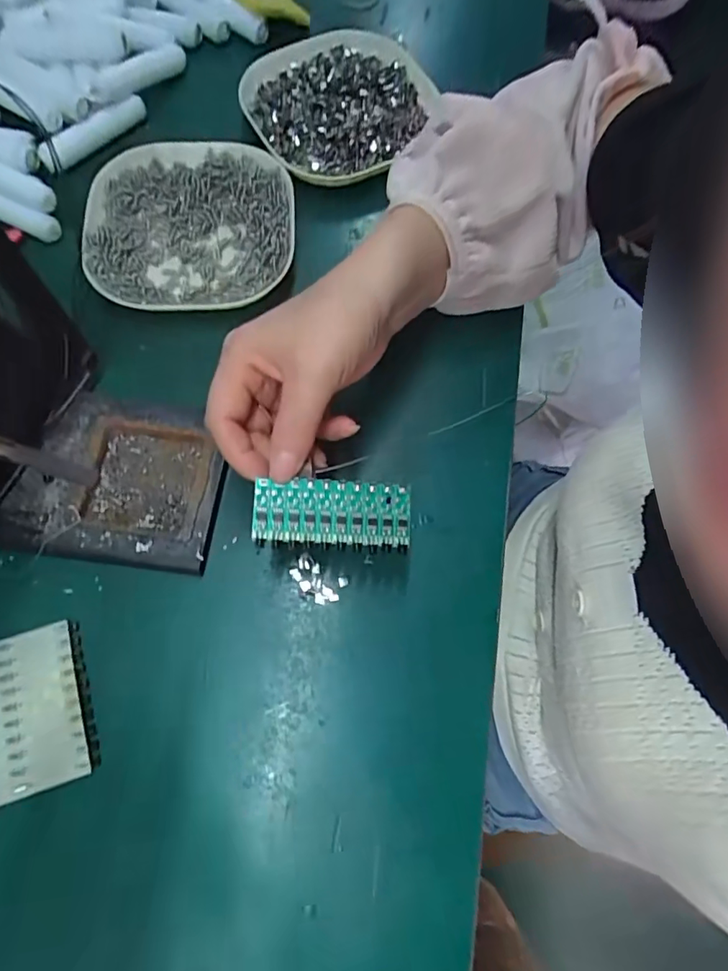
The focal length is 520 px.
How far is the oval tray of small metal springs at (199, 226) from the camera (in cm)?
37.5
